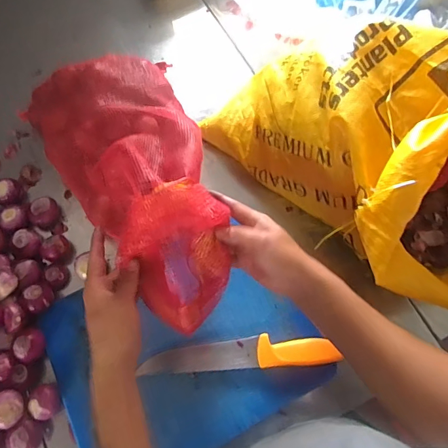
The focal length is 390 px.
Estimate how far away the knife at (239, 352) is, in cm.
61.5
